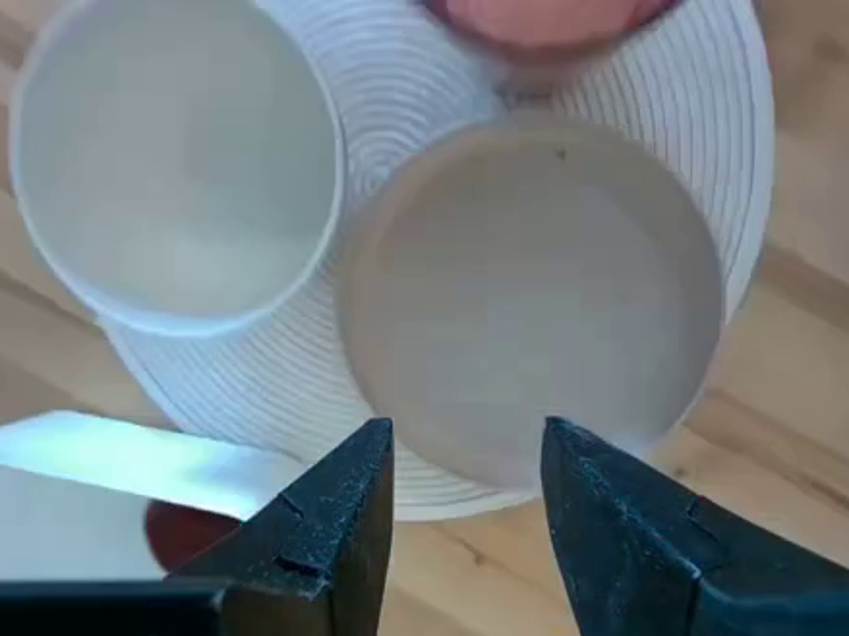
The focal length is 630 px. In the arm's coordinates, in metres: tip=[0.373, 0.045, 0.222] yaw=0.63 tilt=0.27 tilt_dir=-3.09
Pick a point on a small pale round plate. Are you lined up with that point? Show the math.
Small pale round plate: pixel (532, 290)
Spot straight below the gripper: (538, 293)
Gap right in the picture ≈ -0.003 m
Gap up in the picture ≈ 0.001 m
Picture right, in the arm's axes = (cos(yaw), sin(yaw)) = (cos(0.63), sin(0.63)) = (0.808, 0.589)
Picture up, in the arm's axes = (-sin(yaw), cos(yaw)) = (-0.589, 0.808)
Move = gap right * picture right + gap up * picture up = -0.003 * (0.808, 0.589) + 0.001 * (-0.589, 0.808) = (-0.003, -0.001) m
Target = tip + move = (0.373, 0.045) + (-0.003, -0.001) = (0.370, 0.044) m
Distance to move = sqrt((-0.003)^2 + (-0.001)^2) = 0.003 m
Lined up (within 0.02 m)? 0.003 < 0.02, so yes
